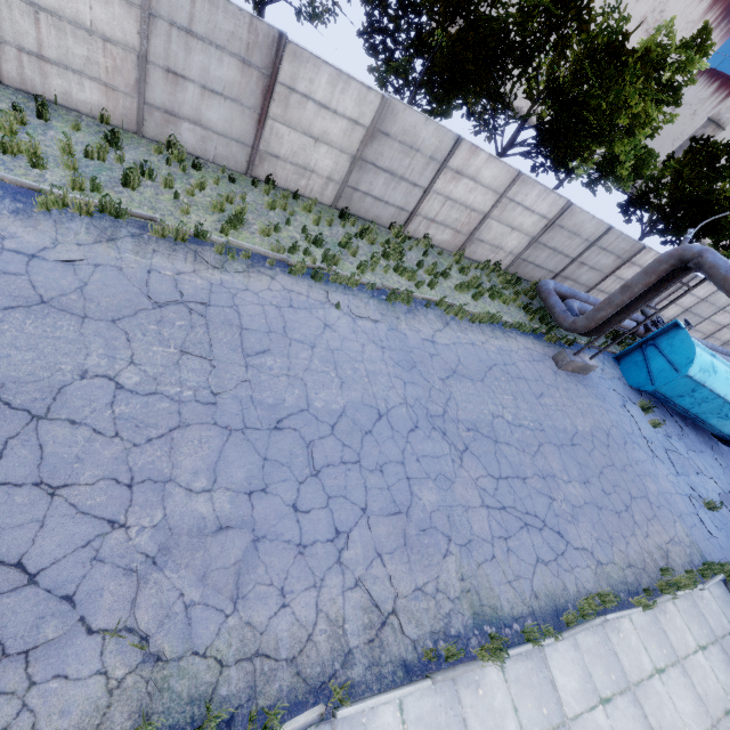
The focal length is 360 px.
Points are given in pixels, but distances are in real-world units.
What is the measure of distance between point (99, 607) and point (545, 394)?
12.0 metres

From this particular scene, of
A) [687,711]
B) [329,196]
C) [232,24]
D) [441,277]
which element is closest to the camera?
[687,711]

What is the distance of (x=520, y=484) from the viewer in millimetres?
8773

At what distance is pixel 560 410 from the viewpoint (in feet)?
38.7

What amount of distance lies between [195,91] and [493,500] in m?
12.5

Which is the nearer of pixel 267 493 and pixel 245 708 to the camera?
pixel 245 708

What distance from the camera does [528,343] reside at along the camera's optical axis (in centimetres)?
1362

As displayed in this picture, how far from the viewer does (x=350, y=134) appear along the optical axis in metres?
10.9

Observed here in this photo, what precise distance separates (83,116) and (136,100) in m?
1.41

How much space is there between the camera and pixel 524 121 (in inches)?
605

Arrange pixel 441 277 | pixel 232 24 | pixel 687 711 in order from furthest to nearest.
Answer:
pixel 441 277 → pixel 232 24 → pixel 687 711

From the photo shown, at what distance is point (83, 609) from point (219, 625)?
59.6 inches

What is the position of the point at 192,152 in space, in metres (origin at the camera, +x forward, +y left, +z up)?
(10.59, 5.01, 6.17)

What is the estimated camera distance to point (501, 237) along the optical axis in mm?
15289

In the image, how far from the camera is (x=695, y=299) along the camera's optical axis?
2181cm

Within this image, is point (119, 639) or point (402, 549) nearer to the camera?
point (119, 639)

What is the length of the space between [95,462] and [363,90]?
35.4ft

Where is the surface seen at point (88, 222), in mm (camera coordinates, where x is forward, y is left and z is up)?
(7422, 5624, 2888)

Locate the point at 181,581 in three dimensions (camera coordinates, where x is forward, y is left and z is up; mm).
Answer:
(4676, 2345, -2769)

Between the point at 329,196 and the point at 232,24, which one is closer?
the point at 232,24

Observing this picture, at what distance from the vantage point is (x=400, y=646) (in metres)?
5.42

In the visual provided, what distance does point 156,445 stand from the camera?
5.51 meters

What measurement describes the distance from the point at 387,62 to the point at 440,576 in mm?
17130
